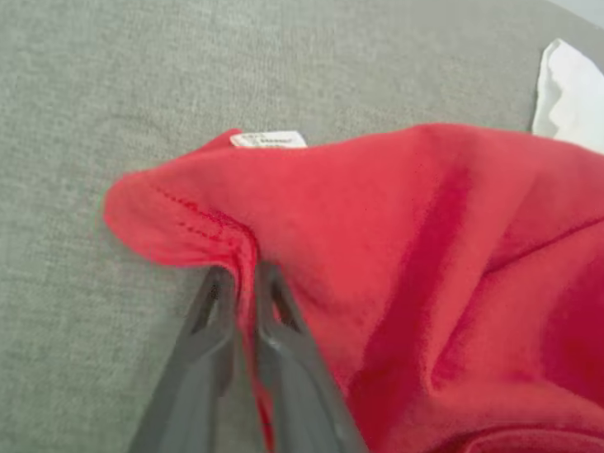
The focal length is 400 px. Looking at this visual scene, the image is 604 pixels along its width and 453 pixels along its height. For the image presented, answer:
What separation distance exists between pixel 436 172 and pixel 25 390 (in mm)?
127

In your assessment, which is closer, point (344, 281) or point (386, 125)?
point (344, 281)

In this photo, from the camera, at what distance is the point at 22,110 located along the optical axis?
0.107 m

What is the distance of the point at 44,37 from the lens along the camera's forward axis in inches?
4.74

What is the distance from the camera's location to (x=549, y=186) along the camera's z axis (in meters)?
0.144

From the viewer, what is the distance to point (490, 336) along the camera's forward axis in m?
0.122

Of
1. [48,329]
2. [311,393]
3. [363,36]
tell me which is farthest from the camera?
[363,36]

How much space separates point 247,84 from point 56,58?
0.210 ft

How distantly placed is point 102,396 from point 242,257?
50 mm

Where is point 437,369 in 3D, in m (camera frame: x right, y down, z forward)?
(0.035, 0.038, 0.110)

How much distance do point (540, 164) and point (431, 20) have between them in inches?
4.79

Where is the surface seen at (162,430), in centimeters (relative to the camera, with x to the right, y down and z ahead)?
(-2.1, 3.1, 5.6)

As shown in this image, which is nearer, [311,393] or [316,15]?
[311,393]

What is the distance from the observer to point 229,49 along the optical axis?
0.152 meters

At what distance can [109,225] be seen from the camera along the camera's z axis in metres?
0.103

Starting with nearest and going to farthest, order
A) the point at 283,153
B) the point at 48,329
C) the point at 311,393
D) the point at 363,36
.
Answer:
the point at 311,393, the point at 48,329, the point at 283,153, the point at 363,36

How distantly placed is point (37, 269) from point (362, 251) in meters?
0.088

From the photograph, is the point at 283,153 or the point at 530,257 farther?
the point at 530,257

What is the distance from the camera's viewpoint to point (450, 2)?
25.0 cm

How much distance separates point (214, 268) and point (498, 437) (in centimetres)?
8.0

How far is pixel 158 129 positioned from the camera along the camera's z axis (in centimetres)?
12.4

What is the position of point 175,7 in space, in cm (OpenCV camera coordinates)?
(-4.7, -8.2, 15.0)

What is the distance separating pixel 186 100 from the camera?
5.26 inches
